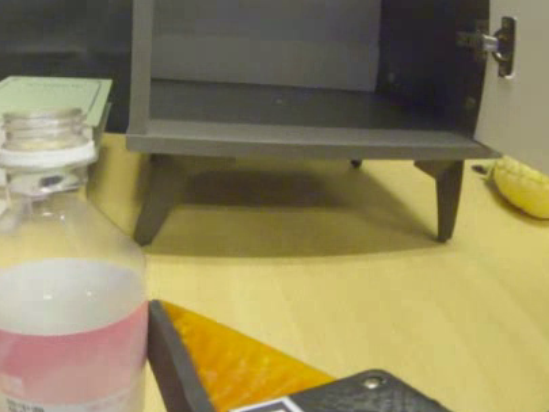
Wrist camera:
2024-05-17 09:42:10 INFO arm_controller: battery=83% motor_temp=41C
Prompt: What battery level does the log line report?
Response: 83%

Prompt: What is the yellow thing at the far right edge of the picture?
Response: Something yellow and rounded, like a fruit

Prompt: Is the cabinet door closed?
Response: No, it's open.

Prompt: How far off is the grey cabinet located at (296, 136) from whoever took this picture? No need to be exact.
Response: 40 cm

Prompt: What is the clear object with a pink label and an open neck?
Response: It is a plastic bottle without a cap.

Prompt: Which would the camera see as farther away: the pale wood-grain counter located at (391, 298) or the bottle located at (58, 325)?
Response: the pale wood-grain counter

